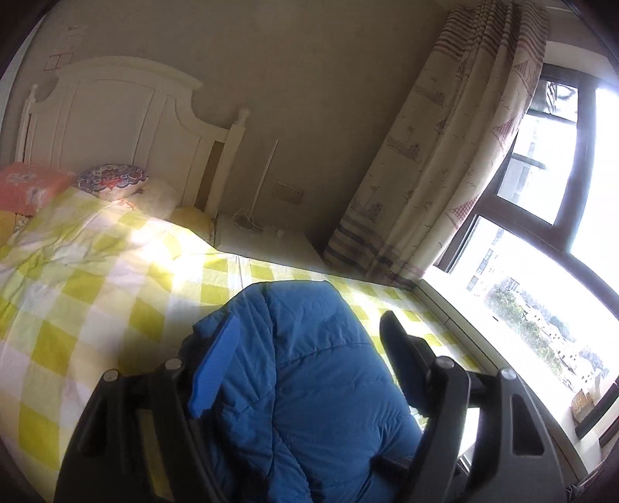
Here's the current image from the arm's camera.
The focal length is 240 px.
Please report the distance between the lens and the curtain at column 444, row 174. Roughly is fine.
77 centimetres

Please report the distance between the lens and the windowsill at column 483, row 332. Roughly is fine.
60 centimetres

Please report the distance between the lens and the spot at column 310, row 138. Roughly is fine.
115 centimetres

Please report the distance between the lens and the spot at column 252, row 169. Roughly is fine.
114 centimetres

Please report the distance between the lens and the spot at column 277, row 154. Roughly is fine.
115 centimetres

